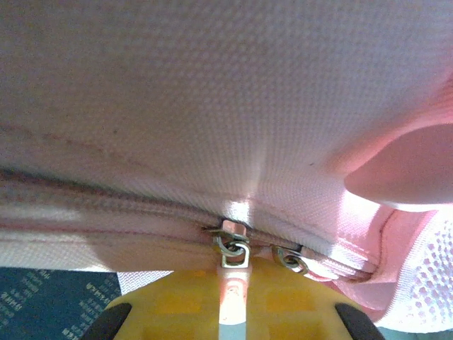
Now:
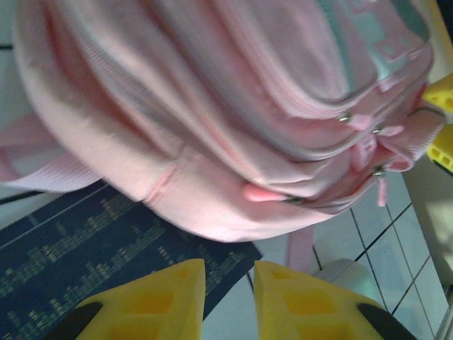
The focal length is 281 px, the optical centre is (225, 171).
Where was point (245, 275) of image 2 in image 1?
hidden
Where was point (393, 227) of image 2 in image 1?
out of view
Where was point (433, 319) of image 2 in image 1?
out of view
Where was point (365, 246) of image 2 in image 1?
out of view
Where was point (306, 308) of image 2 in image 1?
on the gripper
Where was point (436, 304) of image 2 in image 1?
out of view
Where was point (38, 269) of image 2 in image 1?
out of view
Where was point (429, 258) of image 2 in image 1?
out of view
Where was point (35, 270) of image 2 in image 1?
out of view
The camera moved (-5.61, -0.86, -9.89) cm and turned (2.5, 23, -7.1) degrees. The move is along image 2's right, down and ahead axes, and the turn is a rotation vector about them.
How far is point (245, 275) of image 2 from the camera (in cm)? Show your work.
Same point in image 1: hidden, so can't triangulate
Depth: about 26.2 cm
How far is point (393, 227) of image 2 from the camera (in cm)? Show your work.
Same point in image 1: out of view, so can't triangulate
Depth: about 44.5 cm
